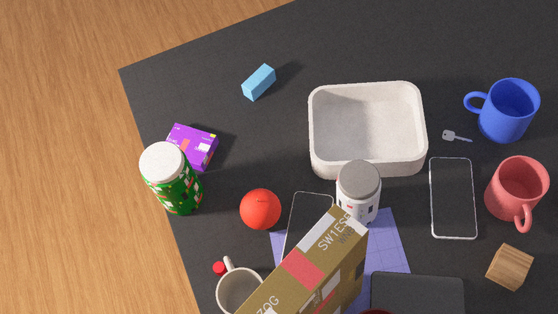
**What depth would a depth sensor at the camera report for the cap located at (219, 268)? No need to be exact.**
93 centimetres

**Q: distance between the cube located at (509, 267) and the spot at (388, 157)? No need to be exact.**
29 centimetres

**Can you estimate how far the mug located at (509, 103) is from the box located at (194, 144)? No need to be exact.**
61 centimetres

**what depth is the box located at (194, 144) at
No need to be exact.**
104 centimetres

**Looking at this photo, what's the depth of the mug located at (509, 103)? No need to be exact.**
103 centimetres

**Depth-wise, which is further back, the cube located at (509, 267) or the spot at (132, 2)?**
the spot at (132, 2)

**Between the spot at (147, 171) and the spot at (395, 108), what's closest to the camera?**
the spot at (147, 171)

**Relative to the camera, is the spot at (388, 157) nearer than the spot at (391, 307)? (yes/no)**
no

